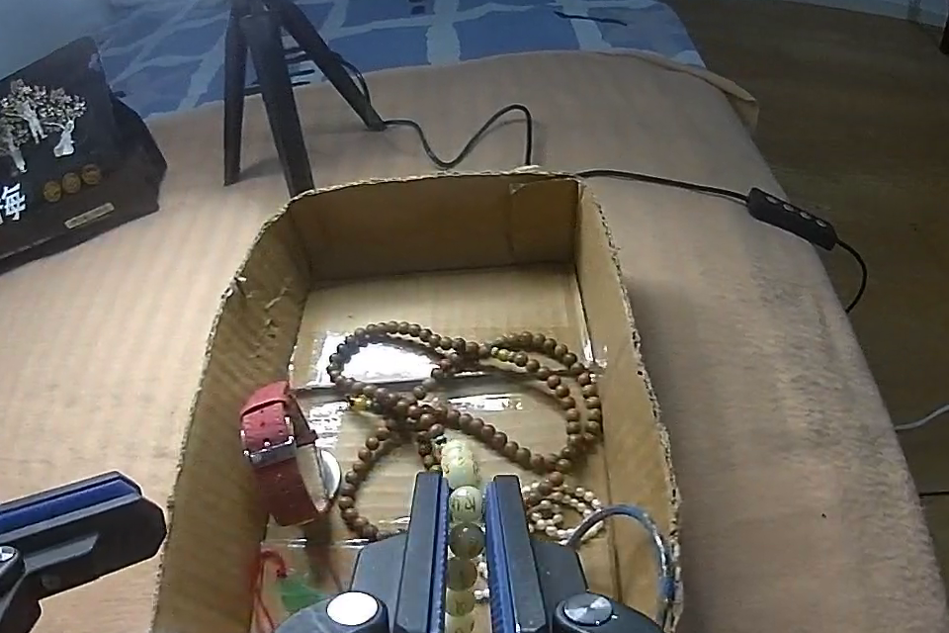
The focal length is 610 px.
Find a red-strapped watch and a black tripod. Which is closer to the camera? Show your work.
Red-strapped watch: at (272, 417), depth ~ 23.2 cm
Black tripod: at (266, 15), depth ~ 33.4 cm
Comparison: 23.2 < 33.4
Closer to the camera: red-strapped watch
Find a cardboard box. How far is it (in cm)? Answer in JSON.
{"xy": [480, 256], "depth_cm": 34.2}
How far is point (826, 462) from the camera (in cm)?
25.2
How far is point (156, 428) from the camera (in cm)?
31.0
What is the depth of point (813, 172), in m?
0.90
